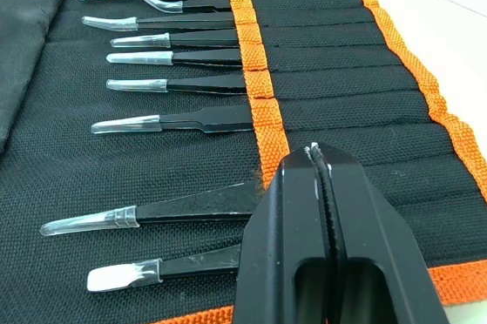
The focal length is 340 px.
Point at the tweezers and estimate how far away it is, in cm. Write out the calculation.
Location: (223, 118)
Opposite edges: (90, 128), (251, 117)
Apparent size = sqrt((251 - 90)^2 + (128 - 117)^2) = 161 px
Real size ≈ 5.7 cm
Distance from the camera = focal length * real size / apparent size = 340 * 5.7 / 161 = 12.0 cm
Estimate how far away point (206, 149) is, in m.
0.12
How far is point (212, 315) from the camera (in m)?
0.09
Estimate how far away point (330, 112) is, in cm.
12.6
